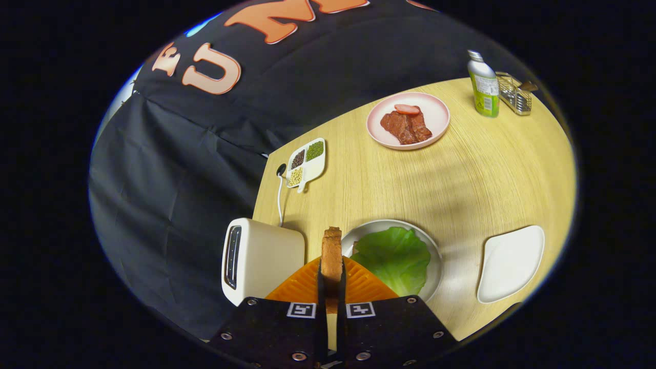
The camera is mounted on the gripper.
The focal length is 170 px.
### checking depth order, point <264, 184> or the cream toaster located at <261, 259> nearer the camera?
The cream toaster located at <261, 259>.

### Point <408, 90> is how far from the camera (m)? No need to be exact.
Around 0.41 m.

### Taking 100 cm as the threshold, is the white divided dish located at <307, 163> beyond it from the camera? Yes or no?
No.

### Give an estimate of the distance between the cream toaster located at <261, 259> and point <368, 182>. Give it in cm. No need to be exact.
Around 28 cm.

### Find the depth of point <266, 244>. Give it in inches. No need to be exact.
Around 11 in.

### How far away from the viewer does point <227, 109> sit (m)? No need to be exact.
Around 0.68 m.

